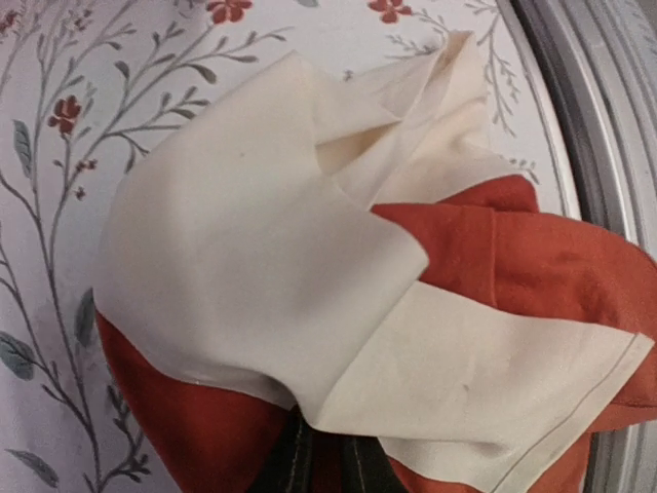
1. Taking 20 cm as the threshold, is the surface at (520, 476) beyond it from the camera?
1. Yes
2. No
2. No
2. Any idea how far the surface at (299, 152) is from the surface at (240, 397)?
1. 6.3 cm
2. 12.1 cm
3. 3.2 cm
1. 6.3 cm
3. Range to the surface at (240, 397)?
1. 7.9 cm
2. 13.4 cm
1. 7.9 cm
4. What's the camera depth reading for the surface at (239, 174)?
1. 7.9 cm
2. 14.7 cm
1. 7.9 cm
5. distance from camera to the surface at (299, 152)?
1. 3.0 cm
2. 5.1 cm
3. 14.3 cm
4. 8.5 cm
4. 8.5 cm
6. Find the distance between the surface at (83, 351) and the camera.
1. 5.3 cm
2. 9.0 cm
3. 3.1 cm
2. 9.0 cm
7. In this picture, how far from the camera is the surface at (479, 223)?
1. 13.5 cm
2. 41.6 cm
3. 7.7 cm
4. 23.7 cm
3. 7.7 cm
